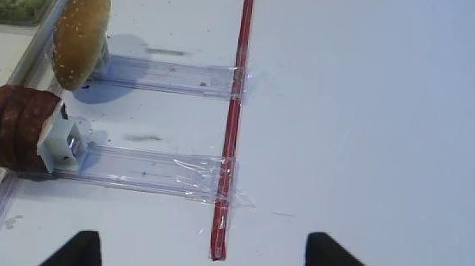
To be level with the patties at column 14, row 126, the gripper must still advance 18 centimeters.
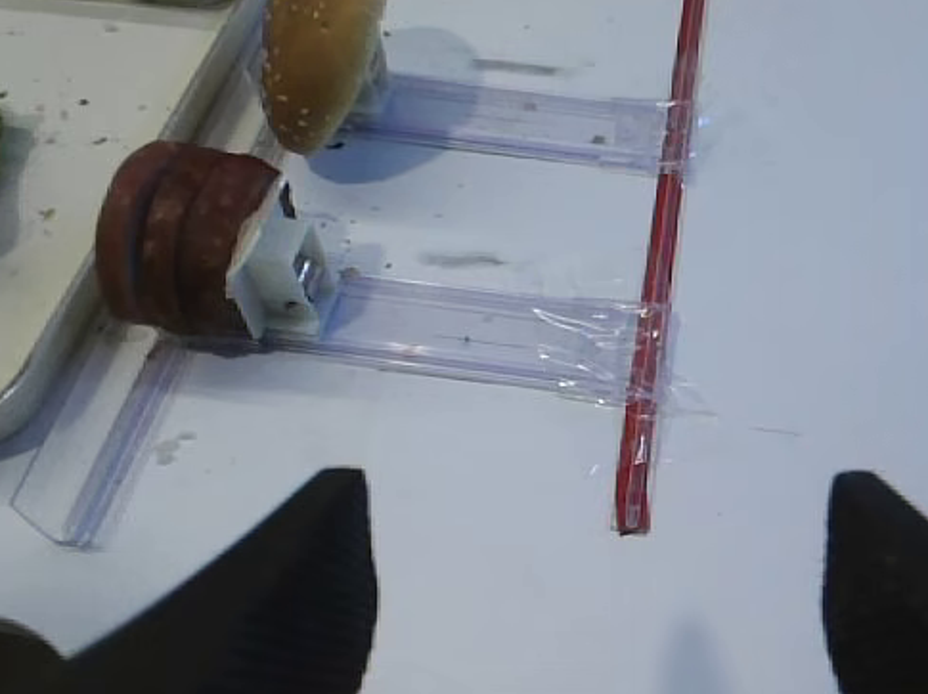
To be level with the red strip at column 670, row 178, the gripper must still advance 28 centimeters.
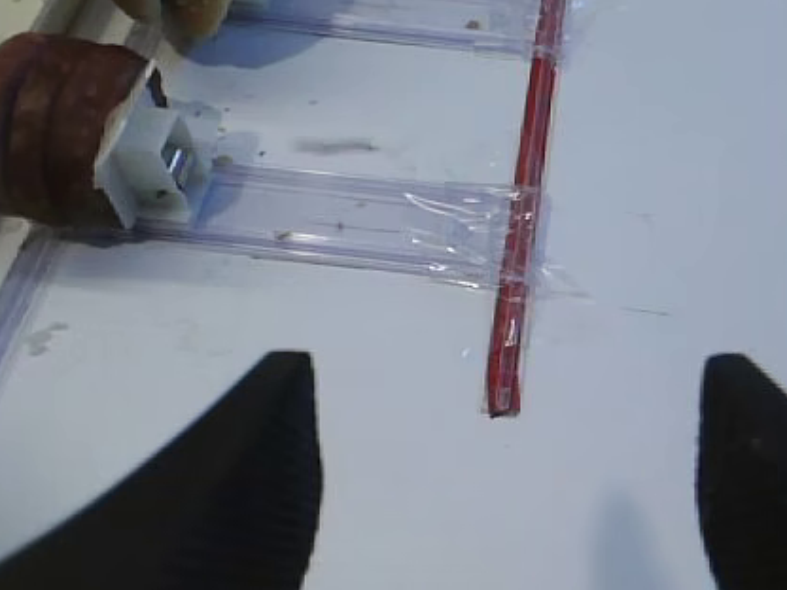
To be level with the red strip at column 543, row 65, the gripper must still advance 27 centimeters.
